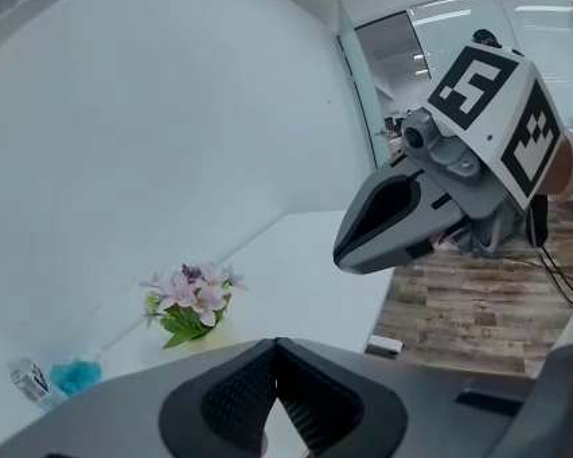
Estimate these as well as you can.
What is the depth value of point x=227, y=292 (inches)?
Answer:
13.2
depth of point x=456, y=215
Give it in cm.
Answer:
10.2
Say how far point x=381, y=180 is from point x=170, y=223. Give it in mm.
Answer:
628
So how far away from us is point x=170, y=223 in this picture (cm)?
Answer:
59.8
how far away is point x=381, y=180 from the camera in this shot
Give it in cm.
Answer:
17.3
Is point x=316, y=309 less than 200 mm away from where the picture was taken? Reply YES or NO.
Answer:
NO
